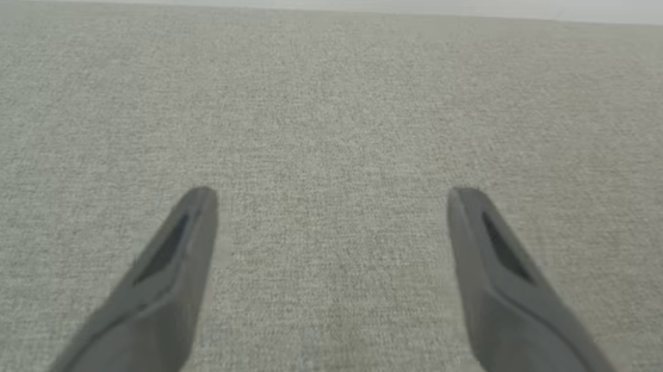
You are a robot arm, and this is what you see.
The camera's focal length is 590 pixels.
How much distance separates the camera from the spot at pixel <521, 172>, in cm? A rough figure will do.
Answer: I'd say 23 centimeters.
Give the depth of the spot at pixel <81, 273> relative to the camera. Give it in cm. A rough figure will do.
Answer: It's about 18 centimeters away.
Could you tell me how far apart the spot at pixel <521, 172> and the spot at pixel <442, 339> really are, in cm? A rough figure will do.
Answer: About 9 centimeters, straight-line.
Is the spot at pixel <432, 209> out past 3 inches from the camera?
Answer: yes
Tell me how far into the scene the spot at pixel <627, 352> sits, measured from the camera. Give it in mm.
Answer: I'd say 173 millimeters.
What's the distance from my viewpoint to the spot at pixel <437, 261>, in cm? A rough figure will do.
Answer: Approximately 19 centimeters.
